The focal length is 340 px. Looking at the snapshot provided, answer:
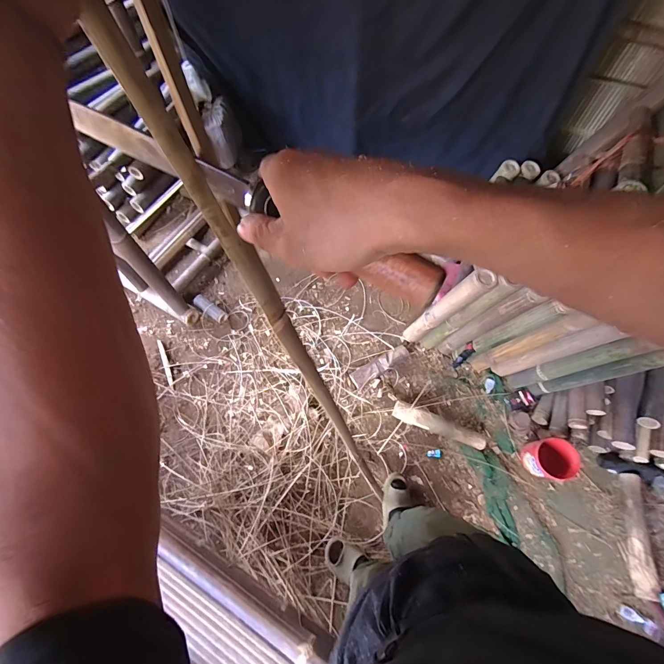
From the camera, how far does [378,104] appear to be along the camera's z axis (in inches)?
64.99

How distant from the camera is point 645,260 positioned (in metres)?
0.155

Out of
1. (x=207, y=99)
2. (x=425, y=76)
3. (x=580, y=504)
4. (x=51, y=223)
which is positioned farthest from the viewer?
(x=207, y=99)

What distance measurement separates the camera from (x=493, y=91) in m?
1.357

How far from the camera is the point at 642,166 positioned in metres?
0.976

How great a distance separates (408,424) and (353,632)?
3.238 feet

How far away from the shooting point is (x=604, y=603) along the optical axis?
113.8 cm

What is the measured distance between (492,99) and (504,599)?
165.7 cm

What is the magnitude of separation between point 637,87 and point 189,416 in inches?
84.73

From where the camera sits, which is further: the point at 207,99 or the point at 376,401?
the point at 207,99

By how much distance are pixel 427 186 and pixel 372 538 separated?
1340 mm

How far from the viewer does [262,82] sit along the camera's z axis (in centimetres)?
174.6

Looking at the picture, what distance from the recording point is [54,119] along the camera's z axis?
12.7 centimetres

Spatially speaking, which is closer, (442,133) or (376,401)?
(376,401)

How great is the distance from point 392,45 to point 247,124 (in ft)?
2.837

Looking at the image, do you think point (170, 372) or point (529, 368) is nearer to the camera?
point (529, 368)

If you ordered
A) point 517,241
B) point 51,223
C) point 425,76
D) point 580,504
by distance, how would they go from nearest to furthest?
point 51,223 → point 517,241 → point 580,504 → point 425,76

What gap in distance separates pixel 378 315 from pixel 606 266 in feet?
4.842

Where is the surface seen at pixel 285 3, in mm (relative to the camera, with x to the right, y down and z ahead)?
(-197, -1405, 1473)

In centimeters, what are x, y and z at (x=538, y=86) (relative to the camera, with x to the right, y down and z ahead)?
(72.8, -86.4, 121.2)

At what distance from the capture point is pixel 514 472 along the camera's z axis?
131.8cm

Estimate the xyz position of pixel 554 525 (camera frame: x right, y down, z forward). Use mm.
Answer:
(802, 699, 1245)

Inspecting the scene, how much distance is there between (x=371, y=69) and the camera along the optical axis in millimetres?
1552
